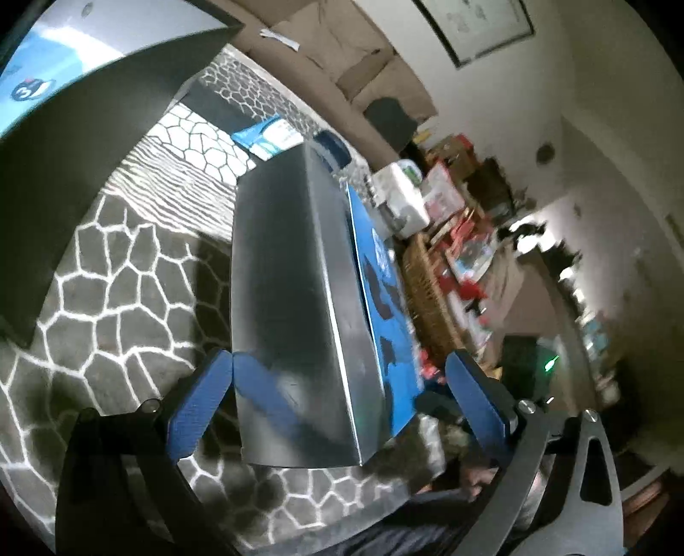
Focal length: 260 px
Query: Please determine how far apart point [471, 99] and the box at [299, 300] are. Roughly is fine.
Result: About 99 inches
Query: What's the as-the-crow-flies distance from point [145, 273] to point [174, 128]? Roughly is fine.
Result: About 7 inches
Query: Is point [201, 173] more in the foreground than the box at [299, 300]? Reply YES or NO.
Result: NO
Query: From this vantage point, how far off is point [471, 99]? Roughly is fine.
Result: About 67 inches
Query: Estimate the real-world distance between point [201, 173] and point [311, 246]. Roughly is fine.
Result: About 7 inches
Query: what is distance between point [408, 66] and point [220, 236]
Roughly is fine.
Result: About 76 inches
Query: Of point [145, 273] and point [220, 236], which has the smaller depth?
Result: Point [145, 273]
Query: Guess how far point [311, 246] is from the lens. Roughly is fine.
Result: About 5 inches
